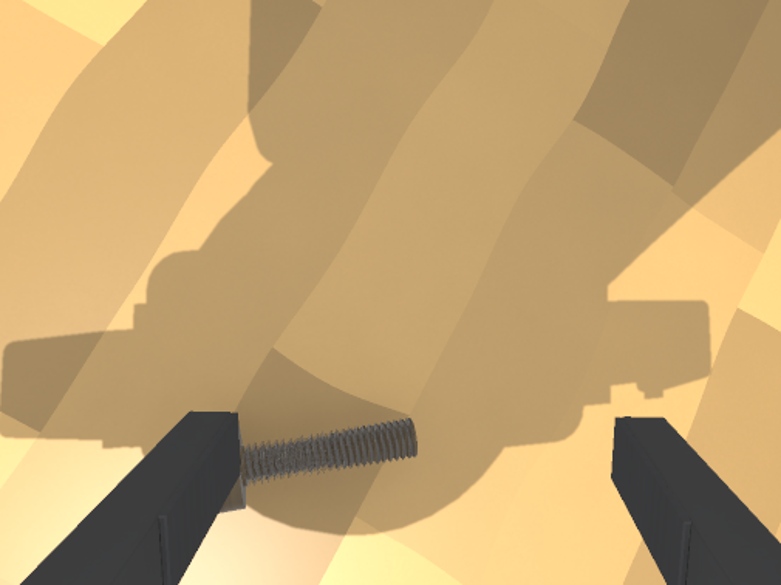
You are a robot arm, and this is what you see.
Q: in the gripper frame, how should the end effector translate to align with pixel x=14, y=256?
1) 79 millimeters right, then 30 millimeters down
2) 79 millimeters left, then 30 millimeters down
3) 79 millimeters right, then 30 millimeters up
4) 79 millimeters left, then 30 millimeters up
Answer:
4) 79 millimeters left, then 30 millimeters up
Please give the horizontal and the vertical move that line up the jaws with pixel x=597, y=327.
1) 39 millimeters left, then 9 millimeters up
2) 39 millimeters right, then 9 millimeters up
Answer:
2) 39 millimeters right, then 9 millimeters up
I need the offset from my fingertips to the bolt @ x=322, y=454 along my own left/right, up/down and forward/back axes. (in mm)
Answer:
20 millimeters left, then 6 millimeters down, then 10 millimeters forward
Which side would I find pixel x=679, y=116 on relative to my fingers, left or right?
1) left
2) right
Answer:
2) right
Report the depth value at pixel x=14, y=256.
1) 127 millimeters
2) 247 millimeters
Answer:
1) 127 millimeters
How far away does pixel x=679, y=116 sit from the point where this was shot?
1) 164 millimeters
2) 112 millimeters
Answer:
1) 164 millimeters
